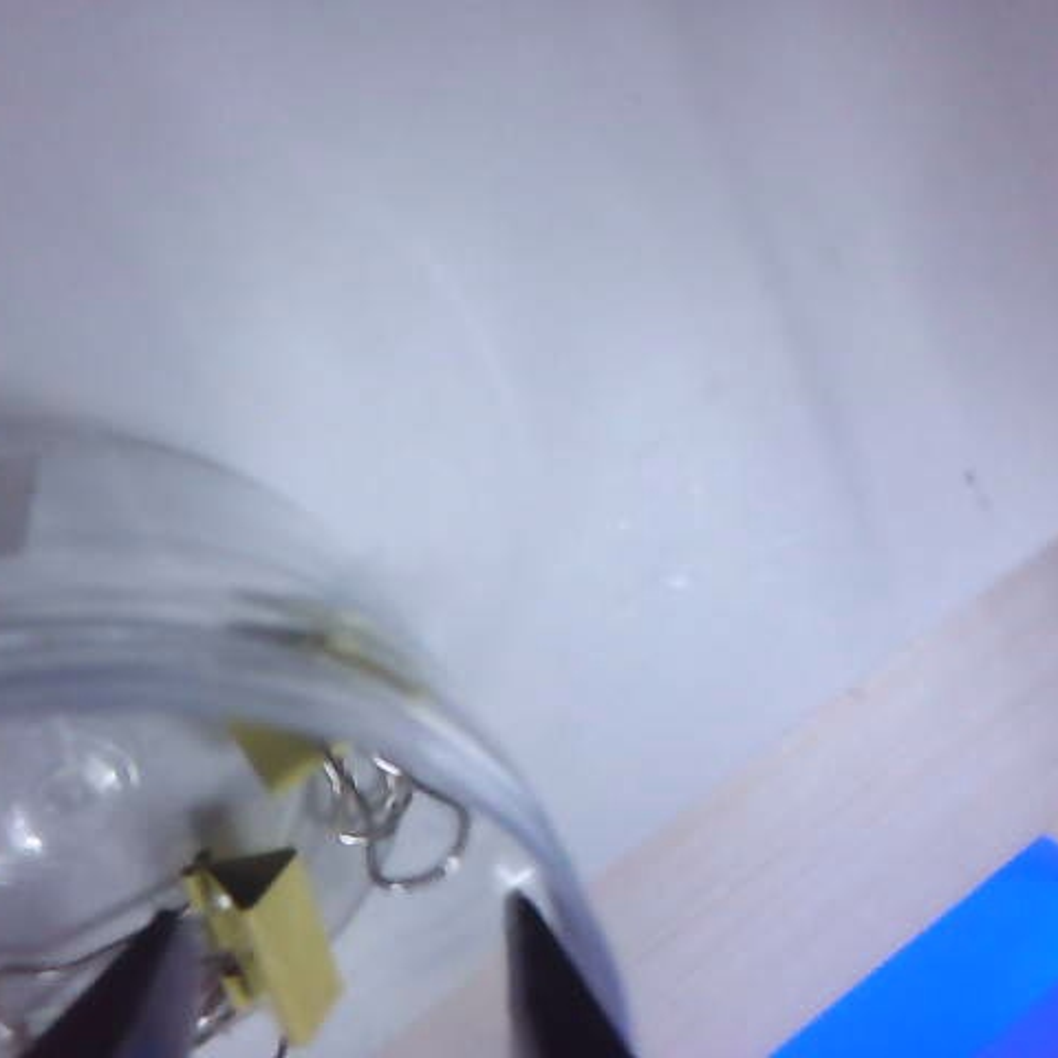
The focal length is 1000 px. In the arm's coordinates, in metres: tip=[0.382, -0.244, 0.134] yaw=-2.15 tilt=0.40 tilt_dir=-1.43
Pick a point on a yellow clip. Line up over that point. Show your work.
Yellow clip: at (256, 902)
Going straight down, the gripper lands at: (290, 756)
Gap right in the image ≈ -0.005 m
Gap up in the image ≈ -0.016 m
Image right, in the arm's axes = (cos(yaw), sin(yaw)) = (cos(-2.15), sin(-2.15)) = (-0.547, -0.837)
Image up, in the arm's axes = (-sin(yaw), cos(yaw)) = (0.837, -0.547)
Move = gap right × image right + gap up × image up = -0.005 × (-0.547, -0.837) + (-0.016) × (0.837, -0.547) = (-0.011, 0.013) m
Goal = tip + move = (0.382, -0.244) + (-0.011, 0.013) = (0.371, -0.231) m
Distance to move = √((-0.011)² + 0.013²) = 0.017 m
Lined up to begin with (within 0.02 m)? 0.017 < 0.02, so yes
